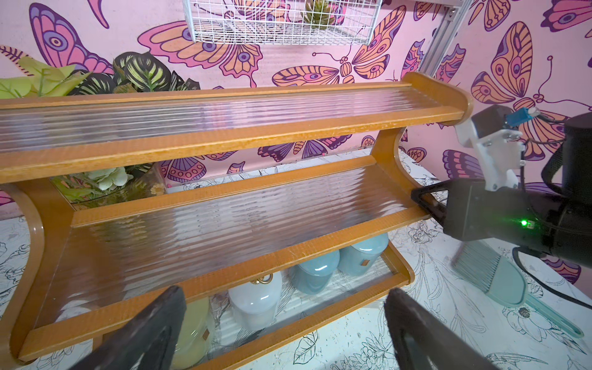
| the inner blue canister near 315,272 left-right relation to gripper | Right. |
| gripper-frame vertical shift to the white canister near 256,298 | Down 15.9 centimeters. |
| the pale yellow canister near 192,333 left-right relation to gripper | Left. |
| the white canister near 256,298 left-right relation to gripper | Left. |
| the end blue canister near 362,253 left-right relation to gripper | Right. |
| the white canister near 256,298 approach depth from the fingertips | 11.3 centimeters. |
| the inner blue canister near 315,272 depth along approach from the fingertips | 15.6 centimeters. |
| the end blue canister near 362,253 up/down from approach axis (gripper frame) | Down 16.0 centimeters. |
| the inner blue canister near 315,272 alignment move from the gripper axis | Right 4.4 centimeters / down 16.6 centimeters. |
